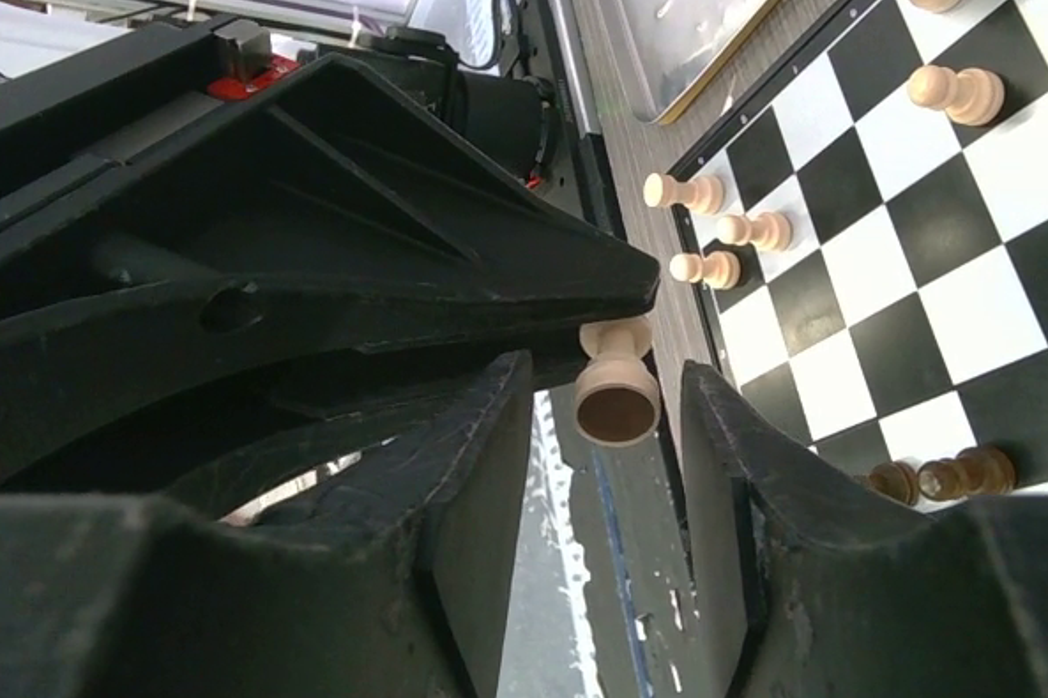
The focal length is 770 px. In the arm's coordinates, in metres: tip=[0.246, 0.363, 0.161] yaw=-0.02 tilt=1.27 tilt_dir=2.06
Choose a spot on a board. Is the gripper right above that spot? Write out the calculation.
Board: pixel (1011, 290)
Where the gripper would land: (601, 371)
Error right in the picture ≈ 0.009 m
Error up in the picture ≈ 0.023 m
Picture right, in the arm's axes = (cos(yaw), sin(yaw)) = (cos(-0.02), sin(-0.02)) = (1.000, -0.020)
Picture up, in the arm's axes = (-sin(yaw), cos(yaw)) = (0.020, 1.000)
Move = error right × picture right + error up × picture up = 0.009 × (1.000, -0.020) + 0.023 × (0.020, 1.000) = (0.009, 0.023) m
New position = tip + move = (0.246, 0.363) + (0.009, 0.023) = (0.255, 0.386) m
Distance to move = √(0.009² + 0.023²) = 0.025 m
Lined up (within 0.02 m)? 0.025 ≥ 0.02, so no
